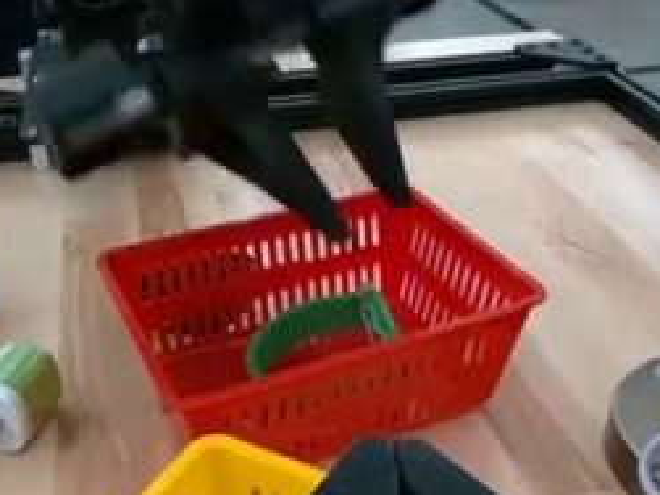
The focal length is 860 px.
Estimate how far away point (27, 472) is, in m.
0.34
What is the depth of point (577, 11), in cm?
360.2
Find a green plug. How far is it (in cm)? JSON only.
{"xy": [6, 398], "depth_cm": 33.0}
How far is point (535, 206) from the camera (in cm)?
51.5
